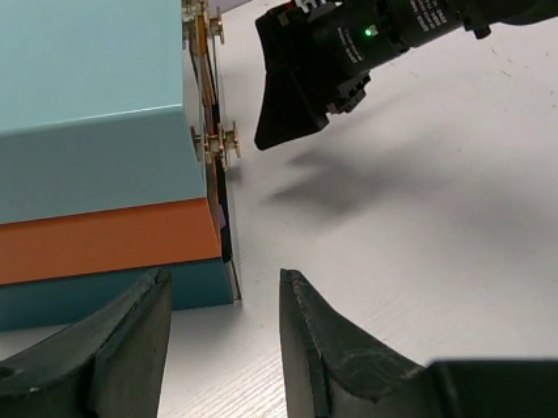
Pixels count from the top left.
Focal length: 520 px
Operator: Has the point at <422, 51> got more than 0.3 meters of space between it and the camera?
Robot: Yes
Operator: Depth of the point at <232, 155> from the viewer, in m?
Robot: ~0.567 meters
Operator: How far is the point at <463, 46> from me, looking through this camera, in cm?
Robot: ~65.7 centimeters
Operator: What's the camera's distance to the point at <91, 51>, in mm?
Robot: ~302 millimeters
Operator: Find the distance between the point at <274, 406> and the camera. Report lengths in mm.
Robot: ~401 millimeters
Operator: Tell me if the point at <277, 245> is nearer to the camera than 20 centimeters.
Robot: No
